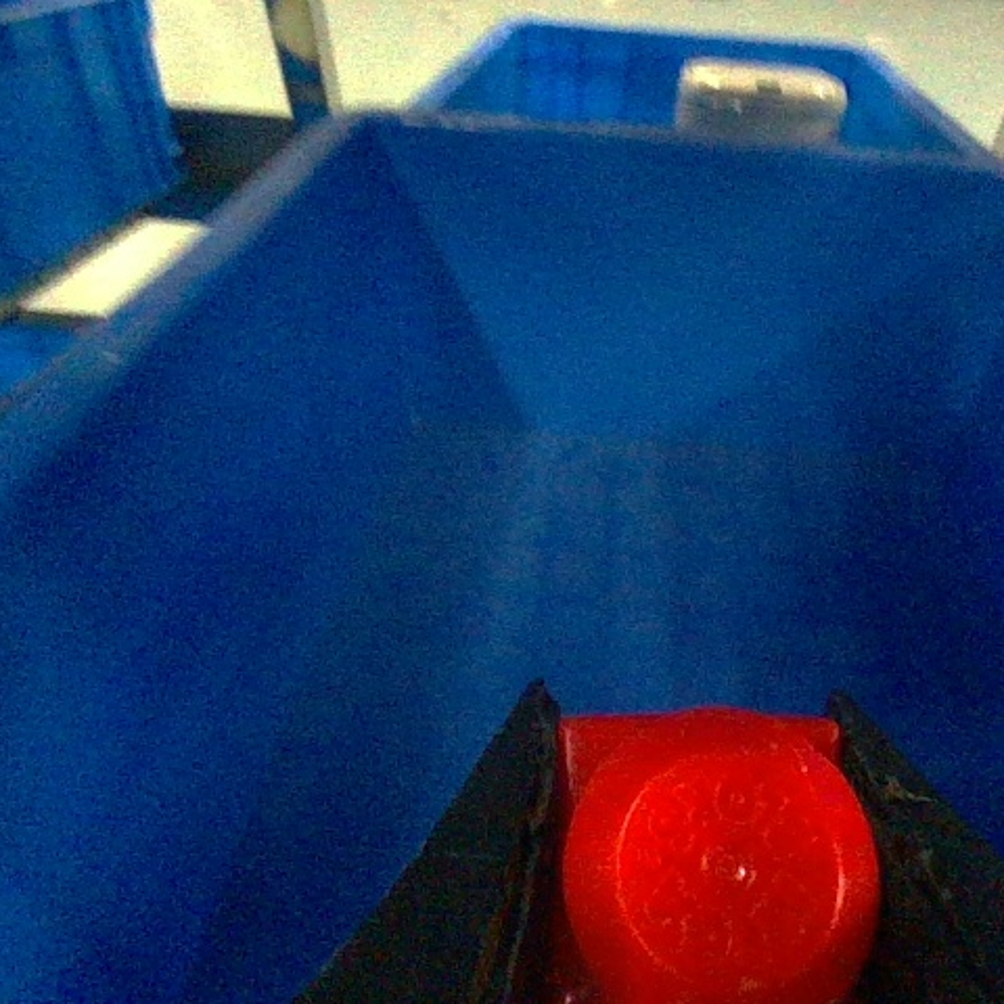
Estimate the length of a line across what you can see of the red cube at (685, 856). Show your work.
Real size ≈ 2.8 cm
Edges: (561, 856), (877, 856)
Size in pixels = 877 - 561 = 316 px
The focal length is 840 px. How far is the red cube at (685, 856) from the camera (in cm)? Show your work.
Distance from the camera = focal length × real size / size in pixels = 840 × 2.8 / 316 = 7.4 cm
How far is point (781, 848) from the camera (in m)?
0.070
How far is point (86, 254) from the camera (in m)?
0.703
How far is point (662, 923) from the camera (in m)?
0.066
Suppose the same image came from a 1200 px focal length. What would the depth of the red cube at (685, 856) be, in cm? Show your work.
Distance from the camera = focal length × real size / size in pixels = 1200 × 2.8 / 316 = 10.6 cm
